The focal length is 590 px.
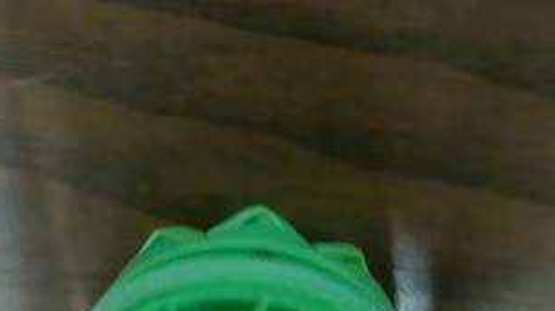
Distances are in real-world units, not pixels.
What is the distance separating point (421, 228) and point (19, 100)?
0.214 feet

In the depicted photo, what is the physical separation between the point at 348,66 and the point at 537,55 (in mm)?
27

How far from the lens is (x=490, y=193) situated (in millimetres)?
93

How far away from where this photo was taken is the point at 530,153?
9.1 centimetres

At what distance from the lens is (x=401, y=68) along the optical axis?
0.088m

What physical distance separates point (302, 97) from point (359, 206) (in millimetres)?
19

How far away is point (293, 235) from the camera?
3.43 inches

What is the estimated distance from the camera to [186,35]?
0.086 meters

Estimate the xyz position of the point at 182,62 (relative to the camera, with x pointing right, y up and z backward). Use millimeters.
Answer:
(-14, 13, -87)

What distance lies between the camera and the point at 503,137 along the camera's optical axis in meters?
0.090

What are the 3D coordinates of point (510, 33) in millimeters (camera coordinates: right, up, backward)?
(32, 17, -86)

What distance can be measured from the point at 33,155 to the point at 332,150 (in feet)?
0.153

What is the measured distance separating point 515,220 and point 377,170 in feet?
0.077

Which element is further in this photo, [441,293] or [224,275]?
[441,293]

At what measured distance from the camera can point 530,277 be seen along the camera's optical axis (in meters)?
0.097

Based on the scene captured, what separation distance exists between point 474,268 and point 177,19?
0.060 meters

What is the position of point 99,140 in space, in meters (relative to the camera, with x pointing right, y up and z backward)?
(-0.028, 0.002, -0.091)

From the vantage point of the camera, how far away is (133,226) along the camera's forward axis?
3.71 inches

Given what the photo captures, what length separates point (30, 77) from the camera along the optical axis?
0.088 meters

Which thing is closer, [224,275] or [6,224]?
[224,275]
